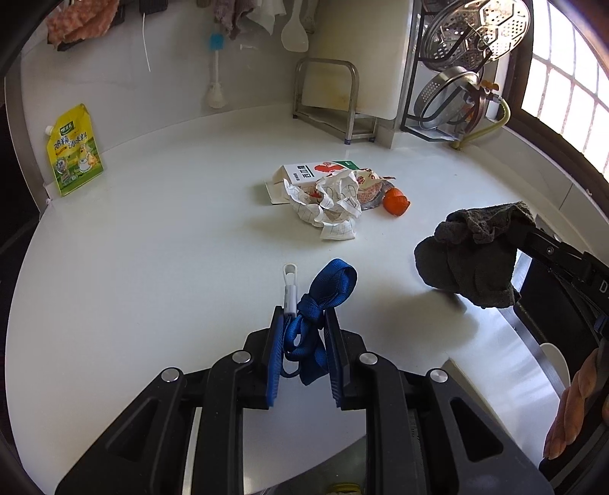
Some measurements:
As the crow flies, the surface at x=456, y=96 to the blue strap located at x=324, y=293 is 46 cm.
A string stretched from the surface at x=130, y=205 to the white clip located at x=290, y=287 would measure 29 cm.
The Euclidean distance from the surface at x=291, y=403 to the surface at x=232, y=417 measures 10 cm.
